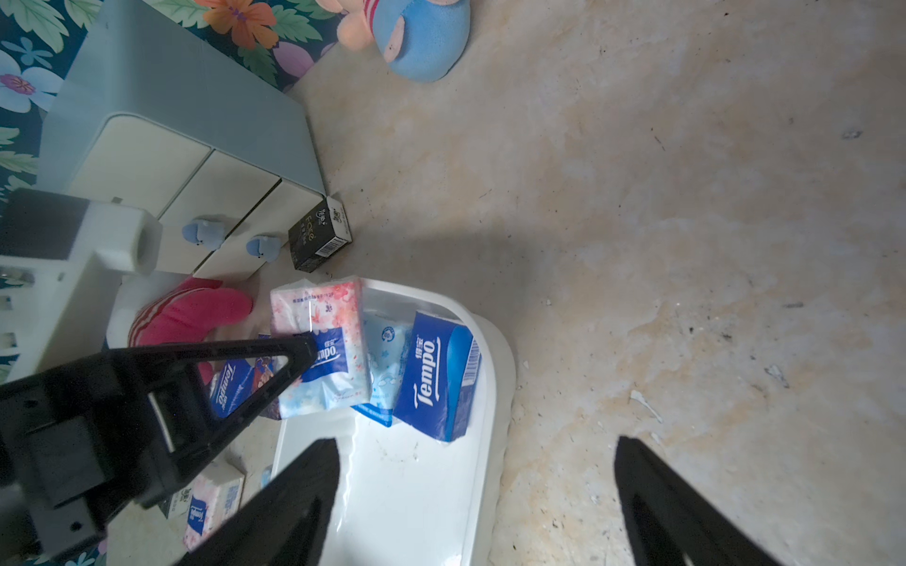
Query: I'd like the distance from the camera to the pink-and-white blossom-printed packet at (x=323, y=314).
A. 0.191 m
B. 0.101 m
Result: A.
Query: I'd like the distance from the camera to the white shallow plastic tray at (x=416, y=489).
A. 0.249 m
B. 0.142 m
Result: A.
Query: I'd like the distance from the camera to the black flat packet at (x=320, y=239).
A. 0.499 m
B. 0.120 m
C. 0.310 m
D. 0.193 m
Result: C.
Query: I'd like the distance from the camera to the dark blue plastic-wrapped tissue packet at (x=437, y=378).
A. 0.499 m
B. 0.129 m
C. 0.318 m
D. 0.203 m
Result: D.
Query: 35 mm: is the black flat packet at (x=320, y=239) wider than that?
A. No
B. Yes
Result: B.
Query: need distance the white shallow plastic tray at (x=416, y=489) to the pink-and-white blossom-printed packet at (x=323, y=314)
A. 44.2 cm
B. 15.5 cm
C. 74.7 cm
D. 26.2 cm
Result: B.
